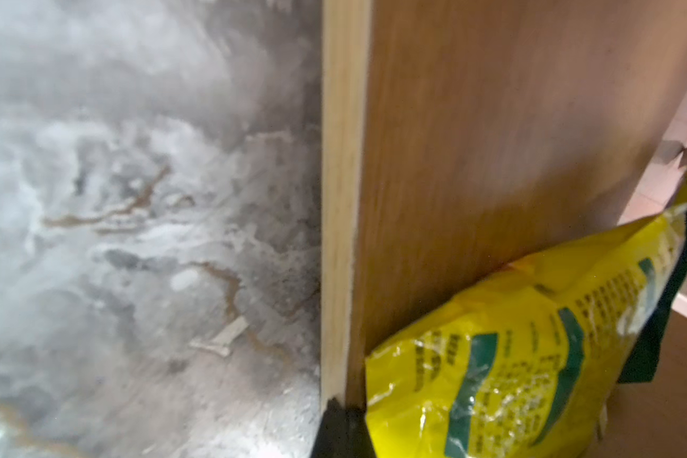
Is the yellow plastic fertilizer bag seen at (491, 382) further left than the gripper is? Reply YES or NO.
NO
